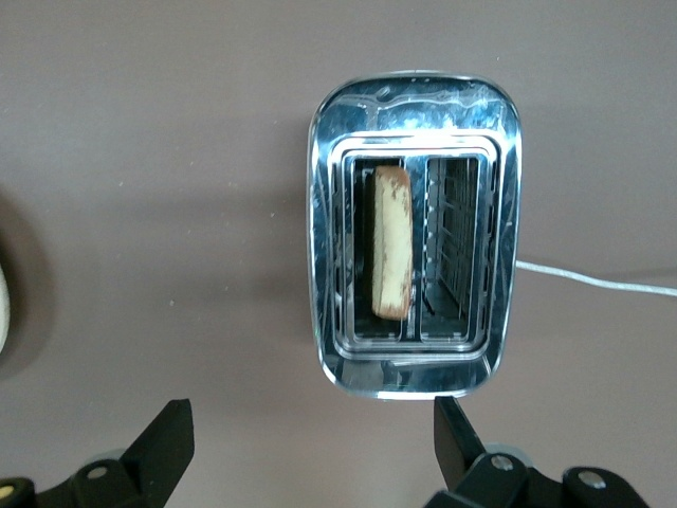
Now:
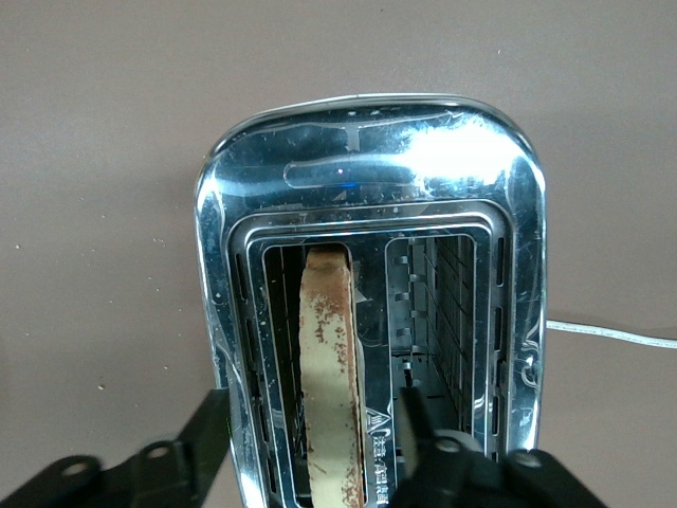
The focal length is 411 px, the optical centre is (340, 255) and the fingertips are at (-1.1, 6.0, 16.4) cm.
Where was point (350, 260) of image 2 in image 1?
[404, 169]
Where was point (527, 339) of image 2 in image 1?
[508, 225]
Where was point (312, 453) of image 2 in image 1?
[386, 262]
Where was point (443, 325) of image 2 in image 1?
[450, 240]
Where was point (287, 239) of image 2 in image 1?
[366, 154]
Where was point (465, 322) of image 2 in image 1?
[469, 222]
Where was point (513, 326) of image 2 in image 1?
[499, 216]
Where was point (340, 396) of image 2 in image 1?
[404, 229]
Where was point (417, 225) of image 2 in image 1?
[445, 149]
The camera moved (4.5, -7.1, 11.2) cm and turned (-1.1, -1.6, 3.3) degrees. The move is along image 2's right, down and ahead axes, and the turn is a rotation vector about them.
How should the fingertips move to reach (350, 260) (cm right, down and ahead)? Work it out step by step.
Same point in image 1: (404, 169)
Lens distortion: small
With the camera's turn undone = (404, 169) rotated by (1.1, 1.6, -3.3) degrees = (411, 156)
Shift in y = 156 - 260 = -104 px
Pixels from centre = 156 - 255 = -99 px
Depth = (focal length * move down - pixels from centre * move ahead) / shift = (411 * (-7.1) - (-99) * 11.2) / (-104) = (-2918.1 - (-1108.8)) / (-104) = -1809.3 / (-104) = 17.4 cm
Right of the camera = (x - centre x) * depth / focal length = (350 - 340) * 17.4 / 411 = 0.4 cm
Down from the camera = (y - centre y) * depth / focal length = (260 - 255) * 17.4 / 411 = 0.2 cm
Offset = (right, down, depth) - fingertips = (0.4, 0.2, 17.4) - (-1.1, 6.0, 16.4) = (1.5, -5.8, 1.0) cm
Is that point where the fingertips would close? no
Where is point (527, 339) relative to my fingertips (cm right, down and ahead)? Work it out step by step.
Same point in image 1: (508, 225)
Lens distortion: small
With the camera's turn undone = (508, 225) rotated by (1.1, 1.6, -3.3) degrees = (520, 207)
Shift in y = 207 - 339 = -132 px
Pixels from centre = 207 - 255 = -48 px
Depth = (focal length * move down - pixels from centre * move ahead) / shift = (411 * (-7.1) - (-48) * 11.2) / (-132) = (-2918.1 - (-537.6)) / (-132) = -2380.5 / (-132) = 18.0 cm
Right of the camera = (x - centre x) * depth / focal length = (527 - 340) * 18.0 / 411 = 8.2 cm
Down from the camera = (y - centre y) * depth / focal length = (339 - 255) * 18.0 / 411 = 3.7 cm
Offset = (right, down, depth) - fingertips = (8.2, 3.7, 18.0) - (-1.1, 6.0, 16.4) = (9.3, -2.3, 1.6) cm
Is that point where the fingertips would close? no
